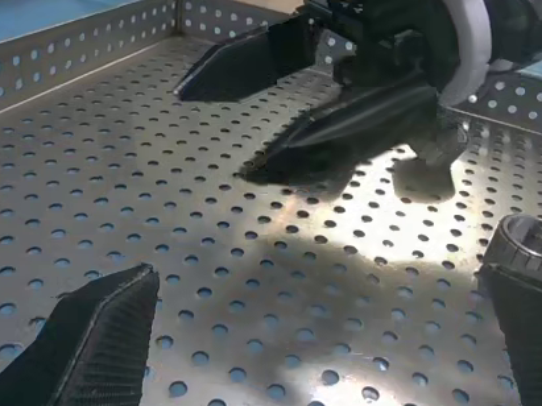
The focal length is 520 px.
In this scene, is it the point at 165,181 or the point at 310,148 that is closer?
the point at 310,148

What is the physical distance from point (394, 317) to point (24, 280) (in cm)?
15.0

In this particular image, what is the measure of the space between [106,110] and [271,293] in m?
0.186

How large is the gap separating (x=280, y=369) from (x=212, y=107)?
0.718 feet

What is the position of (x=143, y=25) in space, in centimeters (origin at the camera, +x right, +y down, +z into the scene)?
(-10.3, -14.3, 42.3)

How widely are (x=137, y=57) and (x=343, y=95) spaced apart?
0.269m

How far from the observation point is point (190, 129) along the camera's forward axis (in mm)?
324

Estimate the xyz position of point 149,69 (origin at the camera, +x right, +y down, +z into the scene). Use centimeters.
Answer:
(-9.2, -10.1, 39.8)

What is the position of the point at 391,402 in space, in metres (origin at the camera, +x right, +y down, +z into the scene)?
(0.041, 0.069, 0.173)

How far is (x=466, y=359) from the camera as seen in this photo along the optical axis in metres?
0.194

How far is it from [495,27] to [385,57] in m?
0.052

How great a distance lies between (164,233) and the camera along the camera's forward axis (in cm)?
23.6

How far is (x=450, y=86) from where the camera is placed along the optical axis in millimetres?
212

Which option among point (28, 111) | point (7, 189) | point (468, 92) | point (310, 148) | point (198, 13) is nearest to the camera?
point (310, 148)

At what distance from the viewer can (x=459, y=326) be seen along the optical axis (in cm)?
20.9

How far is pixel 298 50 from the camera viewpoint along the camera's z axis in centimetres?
24.2

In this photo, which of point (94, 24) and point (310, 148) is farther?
point (94, 24)

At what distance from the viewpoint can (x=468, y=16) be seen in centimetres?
19.5

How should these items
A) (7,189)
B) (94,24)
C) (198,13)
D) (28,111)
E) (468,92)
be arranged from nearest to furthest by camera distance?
1. (468,92)
2. (7,189)
3. (28,111)
4. (94,24)
5. (198,13)

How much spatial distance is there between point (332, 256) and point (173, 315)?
0.266ft

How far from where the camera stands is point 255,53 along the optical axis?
0.780ft

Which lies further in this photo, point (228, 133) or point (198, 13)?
point (198, 13)

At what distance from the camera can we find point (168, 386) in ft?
0.552
